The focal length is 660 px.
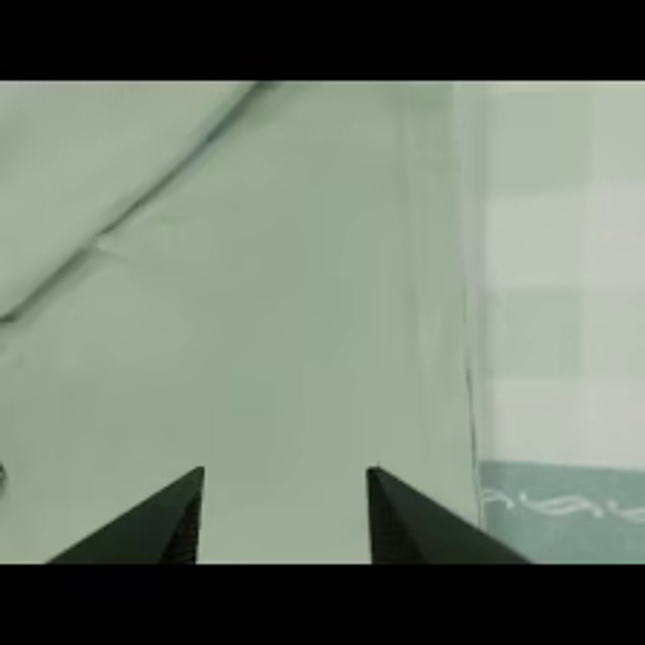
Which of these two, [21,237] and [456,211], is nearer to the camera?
[456,211]

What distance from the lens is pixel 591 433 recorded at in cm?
28.9

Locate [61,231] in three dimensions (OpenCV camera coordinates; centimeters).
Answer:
(-12.7, -7.4, 38.4)

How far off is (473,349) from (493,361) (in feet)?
0.033

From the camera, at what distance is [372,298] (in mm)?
315

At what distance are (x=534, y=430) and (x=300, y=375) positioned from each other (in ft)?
0.379

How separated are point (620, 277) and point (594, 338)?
0.027m

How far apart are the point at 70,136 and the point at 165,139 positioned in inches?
2.43

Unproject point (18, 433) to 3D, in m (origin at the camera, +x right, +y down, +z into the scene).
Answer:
(-0.172, 0.049, 0.435)

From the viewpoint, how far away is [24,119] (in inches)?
14.64

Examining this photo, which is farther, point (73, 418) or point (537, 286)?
point (73, 418)

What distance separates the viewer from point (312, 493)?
36.0 cm

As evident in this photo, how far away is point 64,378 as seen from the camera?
416 millimetres

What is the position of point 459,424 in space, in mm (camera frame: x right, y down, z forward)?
(85, 32, 314)

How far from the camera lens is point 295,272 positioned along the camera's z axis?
32.9cm

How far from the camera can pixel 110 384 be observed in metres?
0.401

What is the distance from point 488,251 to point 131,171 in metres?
0.190

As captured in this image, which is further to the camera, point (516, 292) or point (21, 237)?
point (21, 237)

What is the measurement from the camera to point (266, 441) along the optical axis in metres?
0.364

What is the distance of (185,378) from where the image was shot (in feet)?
1.233

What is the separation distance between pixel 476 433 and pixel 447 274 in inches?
3.01
